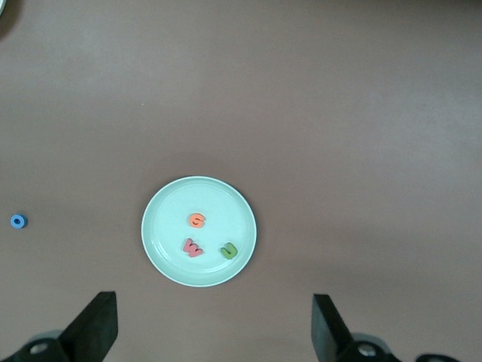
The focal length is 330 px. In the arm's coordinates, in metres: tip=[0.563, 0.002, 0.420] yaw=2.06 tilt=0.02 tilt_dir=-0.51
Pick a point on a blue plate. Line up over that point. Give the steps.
Blue plate: at (207, 196)
Spot straight below the gripper: (235, 183)
Error right in the picture: about -0.049 m
Error up in the picture: about -0.022 m
Picture right, in the arm's axes = (cos(yaw), sin(yaw)) = (cos(2.06), sin(2.06)) = (-0.470, 0.883)
Picture up, in the arm's axes = (-sin(yaw), cos(yaw)) = (-0.883, -0.470)
Move = error right * picture right + error up * picture up = -0.049 * (-0.470, 0.883) + (-0.022) * (-0.883, -0.470) = (0.042, -0.033) m
New position = tip + move = (0.563, 0.002) + (0.042, -0.033) = (0.605, -0.031) m
Length of the move = sqrt(0.042^2 + (-0.033)^2) = 0.053 m
Lined up to begin with (within 0.02 m)? 0.053 >= 0.02, so no
